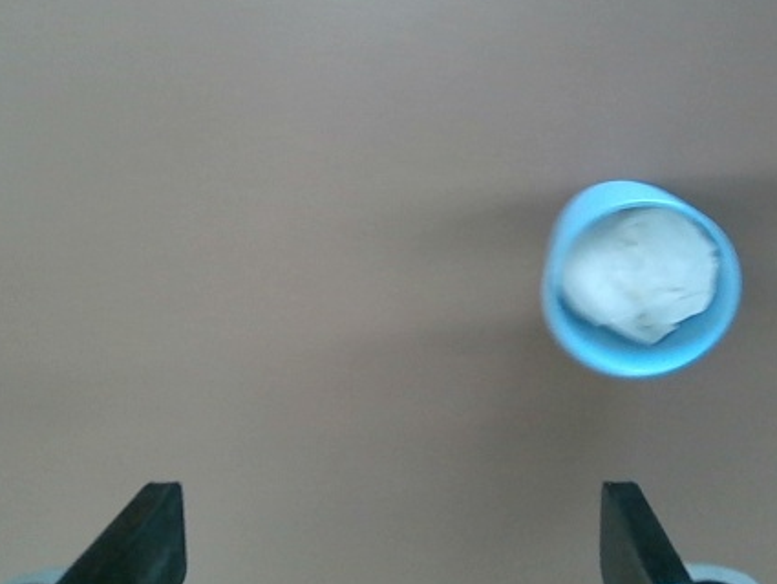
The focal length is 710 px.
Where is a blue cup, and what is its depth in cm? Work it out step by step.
Pixel: (589, 345)
Edges: (547, 263), (739, 301)
Apparent size = √((739 − 547)² + (301 − 263)²) = 196 px
Actual size ≈ 8.7 cm
Distance from the camera = focal length × actual size ÷ apparent size = 710 × 8.7 ÷ 196 = 31.5 cm
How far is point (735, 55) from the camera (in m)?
0.361
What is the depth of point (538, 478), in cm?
43.7
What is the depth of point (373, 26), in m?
0.376
